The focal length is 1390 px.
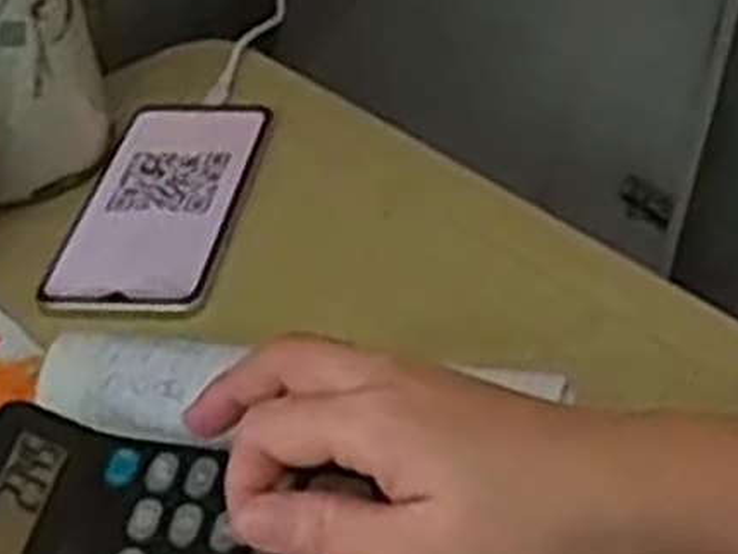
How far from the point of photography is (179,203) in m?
0.652

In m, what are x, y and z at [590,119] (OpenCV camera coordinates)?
(0.184, -0.130, 1.134)

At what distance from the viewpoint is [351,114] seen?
27.53 inches

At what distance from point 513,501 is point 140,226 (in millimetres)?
288

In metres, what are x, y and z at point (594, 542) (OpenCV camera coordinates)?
(0.067, 0.079, 0.413)

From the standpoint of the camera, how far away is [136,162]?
2.240 ft

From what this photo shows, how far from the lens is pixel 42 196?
2.204ft

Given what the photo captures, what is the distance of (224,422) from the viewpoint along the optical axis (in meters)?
0.483

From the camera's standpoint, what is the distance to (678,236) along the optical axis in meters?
1.150

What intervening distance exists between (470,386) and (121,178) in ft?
0.956

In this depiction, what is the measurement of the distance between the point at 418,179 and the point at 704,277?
0.642 m

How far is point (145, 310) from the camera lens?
600 millimetres

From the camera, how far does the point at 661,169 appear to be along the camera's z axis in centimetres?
110.3

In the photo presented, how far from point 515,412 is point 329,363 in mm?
64

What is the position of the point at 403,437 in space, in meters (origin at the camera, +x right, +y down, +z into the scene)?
(0.011, 0.048, 0.418)

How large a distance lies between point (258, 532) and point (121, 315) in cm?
19.3

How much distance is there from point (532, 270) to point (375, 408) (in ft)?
0.625

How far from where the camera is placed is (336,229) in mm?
632
